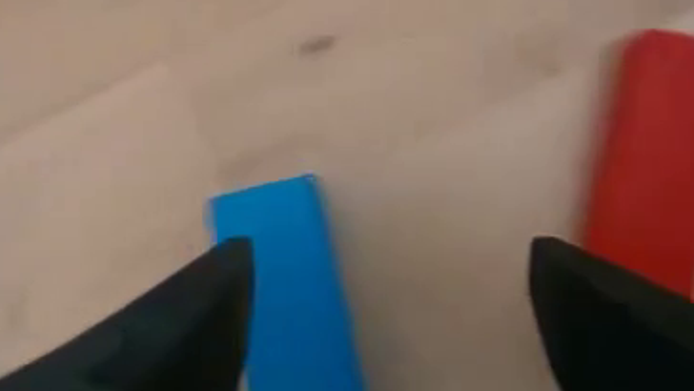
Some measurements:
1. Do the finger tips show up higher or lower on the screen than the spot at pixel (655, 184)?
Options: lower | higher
lower
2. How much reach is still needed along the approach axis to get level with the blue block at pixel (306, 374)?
1.2 cm
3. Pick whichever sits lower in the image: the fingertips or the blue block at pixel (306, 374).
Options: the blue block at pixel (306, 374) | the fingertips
the blue block at pixel (306, 374)
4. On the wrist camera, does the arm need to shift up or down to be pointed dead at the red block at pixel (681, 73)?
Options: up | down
up
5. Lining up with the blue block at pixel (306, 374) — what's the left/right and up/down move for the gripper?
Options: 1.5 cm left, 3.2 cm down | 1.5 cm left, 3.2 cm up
1.5 cm left, 3.2 cm down
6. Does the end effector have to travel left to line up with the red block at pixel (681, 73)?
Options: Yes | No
No
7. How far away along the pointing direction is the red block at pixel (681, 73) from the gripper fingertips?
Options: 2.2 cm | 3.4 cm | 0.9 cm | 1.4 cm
3.4 cm
